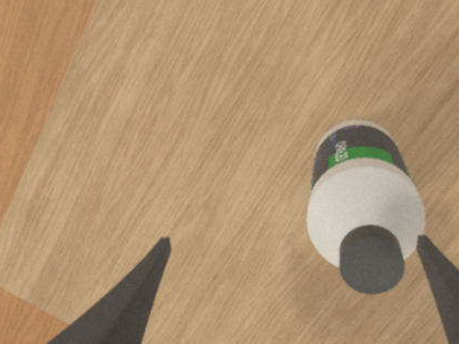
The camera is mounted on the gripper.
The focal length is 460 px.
(1) What's the fingertip-to-target distance if the target is the bottle in centimetres?
Solution: 6.1cm
(2) Figure out the three-component gripper-frame offset to the point at (175, 20). Give it in centimetres.
Solution: left 8.5cm; up 6.0cm; forward 19.3cm
